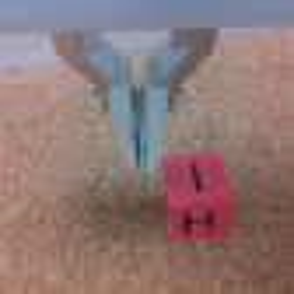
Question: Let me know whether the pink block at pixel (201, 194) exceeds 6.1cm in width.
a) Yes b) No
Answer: b)

